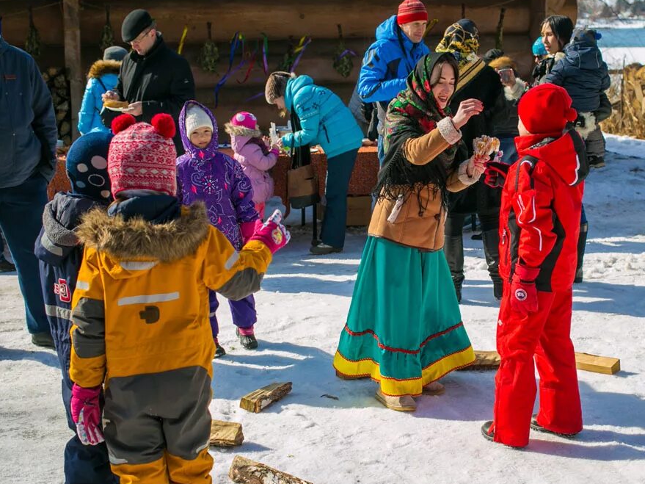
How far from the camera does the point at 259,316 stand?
19.9 feet

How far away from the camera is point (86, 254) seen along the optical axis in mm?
2808

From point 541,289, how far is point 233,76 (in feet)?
25.4

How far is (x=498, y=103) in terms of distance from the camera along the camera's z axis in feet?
18.8

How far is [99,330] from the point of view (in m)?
2.80

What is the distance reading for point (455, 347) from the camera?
4.59 metres

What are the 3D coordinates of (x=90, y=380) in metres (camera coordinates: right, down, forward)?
(-0.77, 0.46, 2.84)

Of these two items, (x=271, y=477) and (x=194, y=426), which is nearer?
(x=194, y=426)

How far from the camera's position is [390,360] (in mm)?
4369

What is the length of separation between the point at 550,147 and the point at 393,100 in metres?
0.92

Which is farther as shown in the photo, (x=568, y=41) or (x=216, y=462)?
(x=568, y=41)

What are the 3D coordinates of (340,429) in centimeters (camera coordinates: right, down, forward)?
(9, 93, 416)

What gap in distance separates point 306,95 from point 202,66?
3.52 meters

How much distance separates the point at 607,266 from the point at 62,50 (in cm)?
709

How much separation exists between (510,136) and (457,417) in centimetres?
381

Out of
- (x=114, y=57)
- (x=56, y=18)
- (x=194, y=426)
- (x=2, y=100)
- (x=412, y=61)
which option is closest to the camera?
(x=194, y=426)

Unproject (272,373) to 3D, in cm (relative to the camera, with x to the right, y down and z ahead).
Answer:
(-29, 77, 497)

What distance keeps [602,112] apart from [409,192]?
110 inches

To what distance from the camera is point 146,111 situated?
6090 millimetres

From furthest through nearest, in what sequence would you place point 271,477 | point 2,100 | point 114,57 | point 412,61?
1. point 114,57
2. point 412,61
3. point 2,100
4. point 271,477

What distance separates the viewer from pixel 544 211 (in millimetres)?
3693

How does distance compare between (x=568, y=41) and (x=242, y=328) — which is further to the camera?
(x=568, y=41)

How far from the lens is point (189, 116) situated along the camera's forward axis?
513 cm
